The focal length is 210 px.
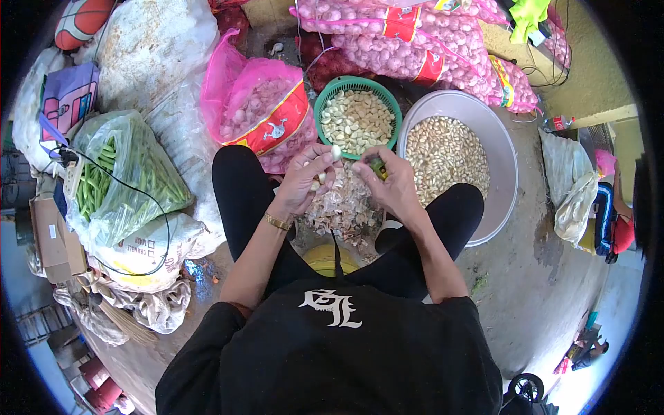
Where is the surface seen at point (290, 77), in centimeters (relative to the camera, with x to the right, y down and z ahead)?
(-9.5, -36.3, 51.1)

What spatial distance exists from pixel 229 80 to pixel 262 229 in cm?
45.2

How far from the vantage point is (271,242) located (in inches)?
13.58

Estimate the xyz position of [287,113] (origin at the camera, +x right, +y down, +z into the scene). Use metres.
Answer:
(-0.097, -0.249, 0.519)

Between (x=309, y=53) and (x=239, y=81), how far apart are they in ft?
1.171

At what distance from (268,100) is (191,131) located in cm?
23.5

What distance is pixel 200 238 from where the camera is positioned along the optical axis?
607mm

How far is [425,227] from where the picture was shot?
1.014 feet

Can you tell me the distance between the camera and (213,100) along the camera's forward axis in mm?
472

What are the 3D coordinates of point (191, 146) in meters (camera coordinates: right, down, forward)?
(-0.333, -0.155, 0.447)

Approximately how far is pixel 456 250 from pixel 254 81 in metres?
0.693

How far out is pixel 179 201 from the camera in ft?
1.506

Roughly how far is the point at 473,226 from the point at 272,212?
1.356ft

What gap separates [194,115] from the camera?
0.421 m

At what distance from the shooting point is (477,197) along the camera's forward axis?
0.382 m

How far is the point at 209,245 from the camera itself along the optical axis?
0.660 m

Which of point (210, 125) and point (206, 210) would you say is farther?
point (206, 210)

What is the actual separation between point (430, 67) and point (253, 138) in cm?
66.5

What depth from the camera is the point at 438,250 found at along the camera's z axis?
1.029ft
